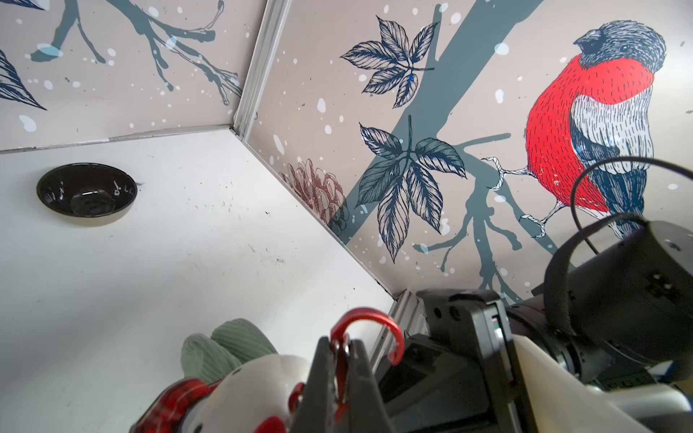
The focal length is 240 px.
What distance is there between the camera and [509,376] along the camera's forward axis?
0.13m

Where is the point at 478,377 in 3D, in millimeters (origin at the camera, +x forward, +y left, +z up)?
(122, -69, -78)

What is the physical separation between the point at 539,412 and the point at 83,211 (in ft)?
1.96

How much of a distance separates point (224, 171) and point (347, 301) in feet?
1.47

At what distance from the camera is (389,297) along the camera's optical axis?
0.67m

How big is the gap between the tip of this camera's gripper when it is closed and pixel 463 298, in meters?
0.09

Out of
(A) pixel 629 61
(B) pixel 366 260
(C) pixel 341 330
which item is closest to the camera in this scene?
(C) pixel 341 330

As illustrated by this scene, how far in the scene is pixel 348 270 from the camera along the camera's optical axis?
0.65 metres

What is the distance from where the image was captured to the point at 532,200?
506 mm

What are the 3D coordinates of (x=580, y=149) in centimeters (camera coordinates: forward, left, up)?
(44.5, -43.7, 10.7)

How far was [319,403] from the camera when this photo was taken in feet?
0.21

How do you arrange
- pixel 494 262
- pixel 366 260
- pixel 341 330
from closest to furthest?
pixel 341 330 < pixel 494 262 < pixel 366 260

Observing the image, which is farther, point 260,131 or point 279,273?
point 260,131

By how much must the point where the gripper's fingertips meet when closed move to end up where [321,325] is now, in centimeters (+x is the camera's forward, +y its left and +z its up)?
(41.7, 4.4, -17.4)

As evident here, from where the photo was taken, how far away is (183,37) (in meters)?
0.56

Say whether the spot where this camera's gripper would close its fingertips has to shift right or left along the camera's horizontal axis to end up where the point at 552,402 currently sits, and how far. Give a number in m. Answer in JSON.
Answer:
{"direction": "right", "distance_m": 0.095}

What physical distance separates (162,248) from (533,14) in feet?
2.50

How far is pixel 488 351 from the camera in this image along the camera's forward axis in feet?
0.41

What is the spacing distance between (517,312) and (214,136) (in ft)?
2.58

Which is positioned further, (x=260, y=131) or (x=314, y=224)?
(x=260, y=131)

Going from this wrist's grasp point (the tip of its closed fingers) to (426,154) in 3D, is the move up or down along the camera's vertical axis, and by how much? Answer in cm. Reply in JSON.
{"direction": "up", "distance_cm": 17.7}

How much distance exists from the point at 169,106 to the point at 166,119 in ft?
0.13

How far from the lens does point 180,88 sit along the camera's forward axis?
0.64 m

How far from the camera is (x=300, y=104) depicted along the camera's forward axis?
27.66 inches

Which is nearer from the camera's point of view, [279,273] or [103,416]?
[103,416]

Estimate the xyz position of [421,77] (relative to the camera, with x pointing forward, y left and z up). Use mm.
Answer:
(532, -172, 276)

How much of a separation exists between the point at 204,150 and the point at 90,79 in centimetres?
23.7
